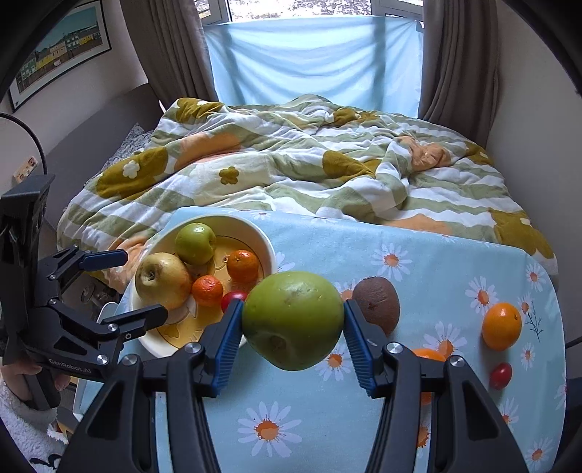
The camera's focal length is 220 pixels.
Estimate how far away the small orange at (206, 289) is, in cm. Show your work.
Real size ≈ 3.5 cm
Opposite edges: (206, 274), (206, 306)
Size in pixels = 306 − 274 = 32 px
Distance from the camera = focal length × real size / size in pixels = 220 × 3.5 / 32 = 24.1 cm
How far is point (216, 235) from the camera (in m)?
0.303
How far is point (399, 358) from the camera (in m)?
0.065
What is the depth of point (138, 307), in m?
0.230
